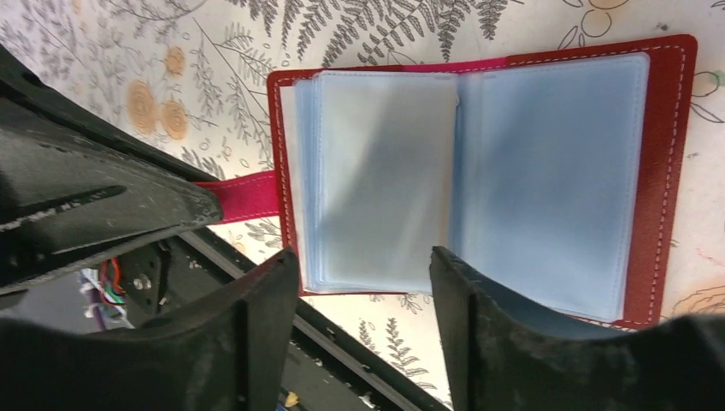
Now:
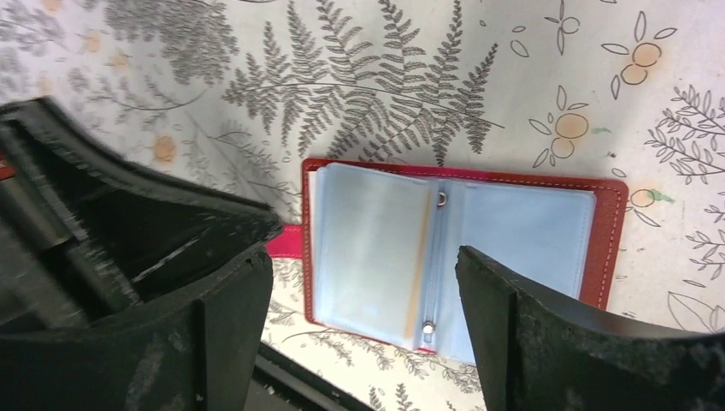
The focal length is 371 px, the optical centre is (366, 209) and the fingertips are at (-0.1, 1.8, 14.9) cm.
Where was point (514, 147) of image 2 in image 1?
[534, 28]
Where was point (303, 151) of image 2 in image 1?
[302, 53]
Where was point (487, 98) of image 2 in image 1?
out of view
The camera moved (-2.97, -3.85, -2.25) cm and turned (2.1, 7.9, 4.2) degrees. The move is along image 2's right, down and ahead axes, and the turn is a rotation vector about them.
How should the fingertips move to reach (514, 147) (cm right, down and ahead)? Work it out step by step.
Match in image 1: (534, 28)
Lens distortion: small
Without the rotation = (534, 28) rotated by (-2.1, -7.9, -4.2) degrees = (461, 43)
Disparity in y = 43 - 147 = -104 px
Pixels from centre = 43 - 209 = -166 px
Depth = (focal length * move down - pixels from centre * move ahead) / disparity = (371 * (-3.85) - (-166) * (-2.25)) / (-104) = (-1428.35 - 373.5) / (-104) = -1801.85 / (-104) = 17.3 cm
Right of the camera = (x - centre x) * depth / focal length = (514 - 366) * 17.3 / 371 = 6.9 cm
Down from the camera = (y - centre y) * depth / focal length = (147 - 209) * 17.3 / 371 = -2.9 cm
Offset = (right, down, depth) - fingertips = (6.9, -2.9, 17.3) - (-0.1, 1.8, 14.9) = (7.0, -4.7, 2.4) cm
Is that point where the fingertips would close? no
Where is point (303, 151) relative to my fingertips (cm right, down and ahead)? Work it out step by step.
Match in image 1: (302, 53)
Lens distortion: small
Without the rotation = (302, 53) rotated by (-2.1, -7.9, -4.2) degrees = (238, 71)
Disparity in y = 71 - 151 = -80 px
Pixels from centre = 71 - 209 = -138 px
Depth = (focal length * move down - pixels from centre * move ahead) / disparity = (371 * (-3.85) - (-138) * (-2.25)) / (-80) = (-1428.35 - 310.5) / (-80) = -1738.85 / (-80) = 21.7 cm
Right of the camera = (x - centre x) * depth / focal length = (303 - 366) * 21.7 / 371 = -3.7 cm
Down from the camera = (y - centre y) * depth / focal length = (151 - 209) * 21.7 / 371 = -3.4 cm
Offset = (right, down, depth) - fingertips = (-3.7, -3.4, 21.7) - (-0.1, 1.8, 14.9) = (-3.6, -5.2, 6.8) cm
Is that point where the fingertips would close? no
